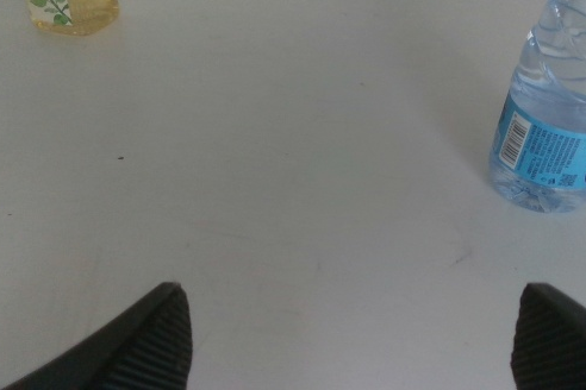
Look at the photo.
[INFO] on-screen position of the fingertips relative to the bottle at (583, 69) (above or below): below
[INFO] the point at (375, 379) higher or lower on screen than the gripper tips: lower
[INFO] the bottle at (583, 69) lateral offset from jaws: 11.6 cm right
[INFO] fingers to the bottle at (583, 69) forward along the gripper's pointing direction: 16.3 cm
